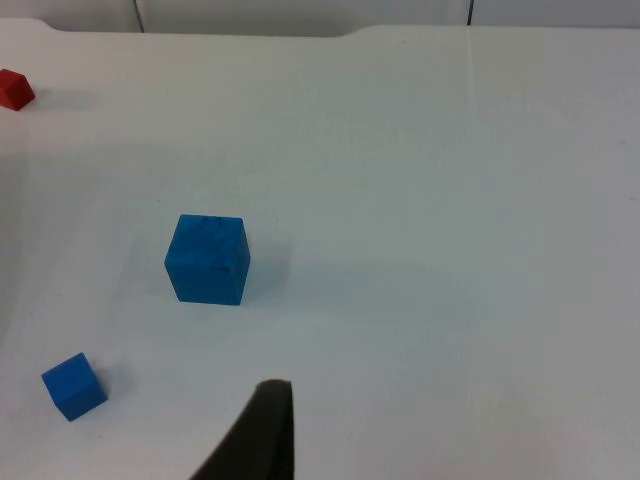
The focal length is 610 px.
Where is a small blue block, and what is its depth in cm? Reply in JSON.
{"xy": [73, 386], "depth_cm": 40.3}
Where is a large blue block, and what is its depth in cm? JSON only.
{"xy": [206, 260], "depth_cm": 43.8}
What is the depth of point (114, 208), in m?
0.546
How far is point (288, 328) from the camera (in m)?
0.456
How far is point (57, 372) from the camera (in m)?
0.409
